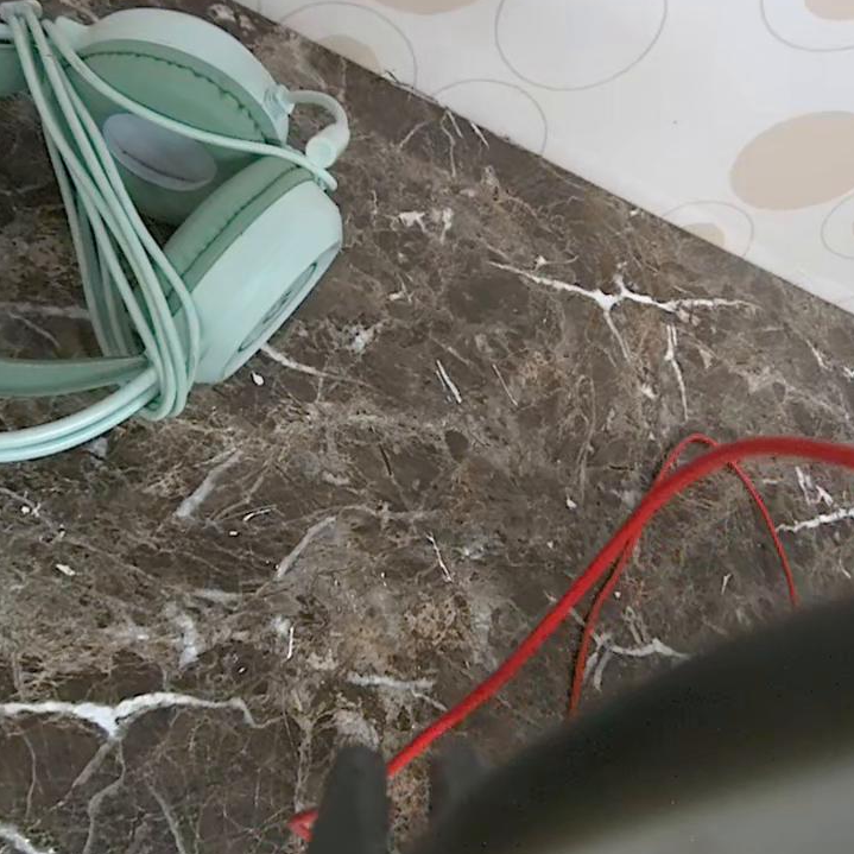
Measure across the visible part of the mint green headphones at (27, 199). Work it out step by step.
Actual span ≈ 17.3 cm
Opposite edges: (13, 460), (38, 8)
Span in the image = √((38 − 13)² + (460 − 8)²) = 453 px
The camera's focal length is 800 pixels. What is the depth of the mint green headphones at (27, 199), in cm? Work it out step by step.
Distance from the camera = focal length × actual span ÷ span in the image = 800 × 17.3 ÷ 453 = 30.6 cm
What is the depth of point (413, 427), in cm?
44.2
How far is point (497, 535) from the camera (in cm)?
44.7
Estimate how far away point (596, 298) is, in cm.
56.2
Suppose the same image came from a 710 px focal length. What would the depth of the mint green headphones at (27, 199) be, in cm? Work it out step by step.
Distance from the camera = focal length × actual span ÷ span in the image = 710 × 17.3 ÷ 453 = 27.1 cm
